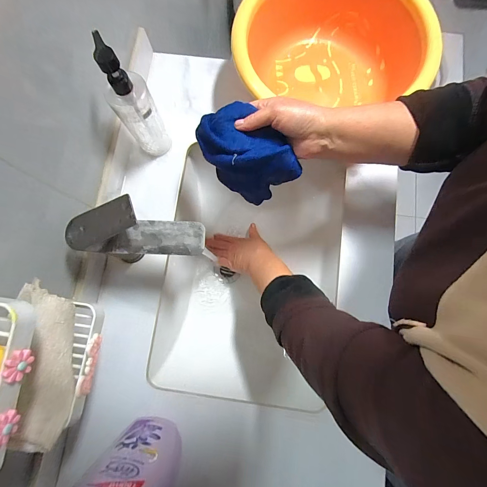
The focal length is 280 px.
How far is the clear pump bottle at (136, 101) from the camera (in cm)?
41.4
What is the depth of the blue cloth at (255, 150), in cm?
39.6
